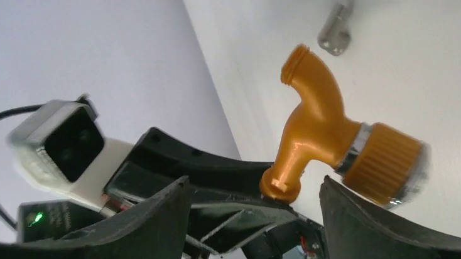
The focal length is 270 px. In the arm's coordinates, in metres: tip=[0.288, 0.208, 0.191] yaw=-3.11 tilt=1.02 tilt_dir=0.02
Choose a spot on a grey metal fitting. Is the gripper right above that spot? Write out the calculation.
Grey metal fitting: at (335, 30)
Where the gripper would land: (459, 76)
Offset right in the picture ≈ -0.121 m
Offset up in the picture ≈ -0.010 m (as if seen from straight overhead; perspective puts the point's pixel above the landing spot)
Picture right, in the arm's axes = (cos(yaw), sin(yaw)) = (cos(-3.11), sin(-3.11)) = (-1.000, -0.032)
Picture up, in the arm's axes = (-sin(yaw), cos(yaw)) = (0.032, -1.000)
Move = offset right × picture right + offset up × picture up = -0.121 × (-1.000, -0.032) + (-0.010) × (0.032, -1.000) = (0.121, 0.014) m
Target = tip + move = (0.288, 0.208) + (0.121, 0.014) = (0.409, 0.222) m
Length of the move = √(0.121² + 0.014²) = 0.122 m
Lined up (within 0.02 m)? 0.122 ≥ 0.02, so no
